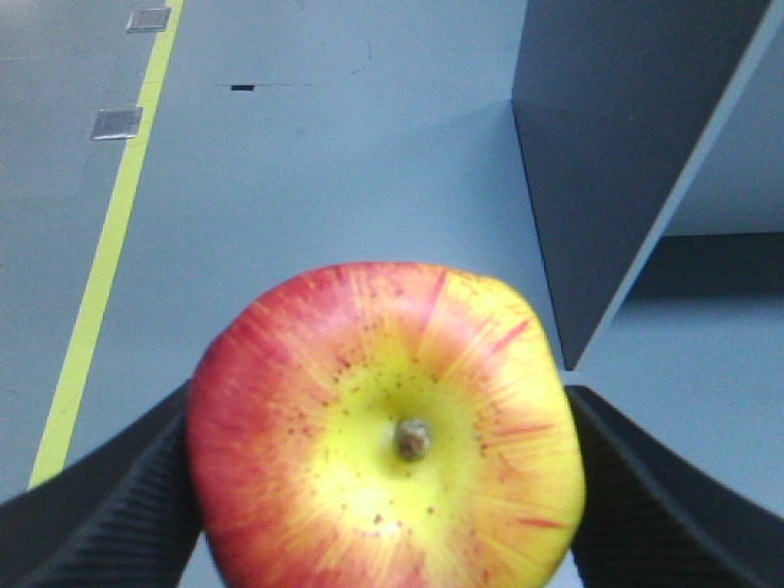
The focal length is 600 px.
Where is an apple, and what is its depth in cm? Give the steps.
Pixel: (382, 437)
Edges: (186, 425), (572, 425)
Span in pixels = 572 - 186 = 386 px
Physical span ≈ 6.4 cm
Depth = focal length · physical span / span in pixels = 600 · 6.4 / 386 = 9.9 cm
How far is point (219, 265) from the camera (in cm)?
132.6
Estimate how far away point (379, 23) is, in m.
1.78
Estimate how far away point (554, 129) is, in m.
1.19
